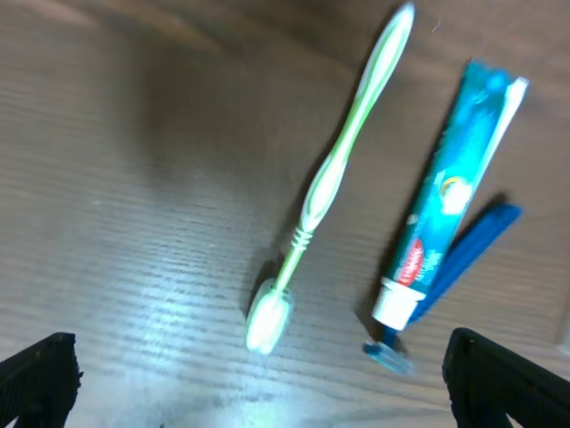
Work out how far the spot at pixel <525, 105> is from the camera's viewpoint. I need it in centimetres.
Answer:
It's about 21.8 cm away.
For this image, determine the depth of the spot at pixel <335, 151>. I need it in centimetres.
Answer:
20.1 cm, roughly.
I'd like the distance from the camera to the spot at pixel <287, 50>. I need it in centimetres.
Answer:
I'd estimate 19.2 cm.
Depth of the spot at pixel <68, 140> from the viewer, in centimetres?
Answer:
Roughly 18.1 cm.
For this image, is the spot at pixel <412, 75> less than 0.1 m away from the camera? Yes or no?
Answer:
no
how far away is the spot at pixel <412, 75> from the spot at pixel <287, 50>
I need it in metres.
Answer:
Best guess: 0.066 m.
